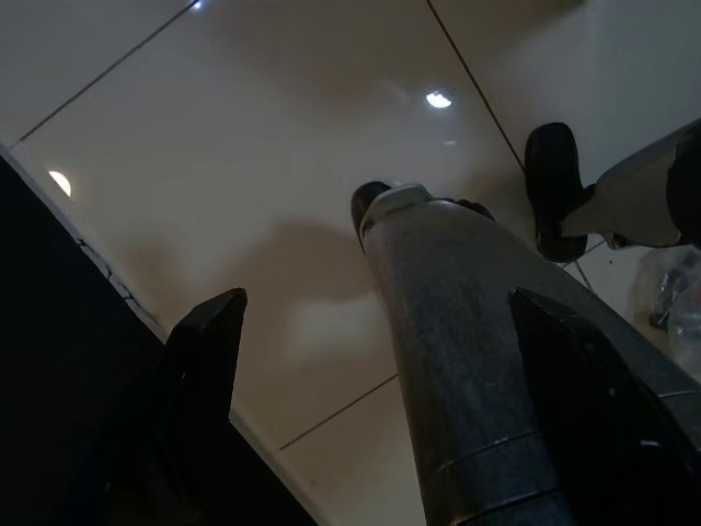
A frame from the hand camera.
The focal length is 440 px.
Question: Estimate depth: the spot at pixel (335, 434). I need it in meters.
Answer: 0.626 m

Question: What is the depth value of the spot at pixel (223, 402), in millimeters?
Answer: 93 mm

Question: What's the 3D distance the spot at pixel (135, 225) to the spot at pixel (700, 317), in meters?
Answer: 0.738 m

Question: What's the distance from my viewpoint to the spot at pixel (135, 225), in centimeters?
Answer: 54.8 cm

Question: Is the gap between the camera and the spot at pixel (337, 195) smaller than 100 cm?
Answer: yes

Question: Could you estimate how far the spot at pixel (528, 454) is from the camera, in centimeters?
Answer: 9.1 cm

